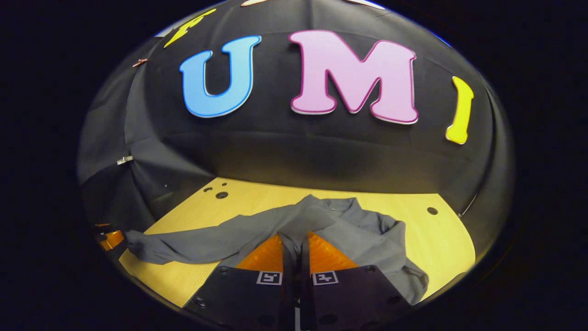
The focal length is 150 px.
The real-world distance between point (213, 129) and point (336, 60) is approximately 451 millimeters.
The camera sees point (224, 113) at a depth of 395 millimeters.
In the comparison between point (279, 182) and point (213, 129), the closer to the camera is point (213, 129).
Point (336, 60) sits 261 millimeters from the camera.
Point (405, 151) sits 380 millimeters from the camera.
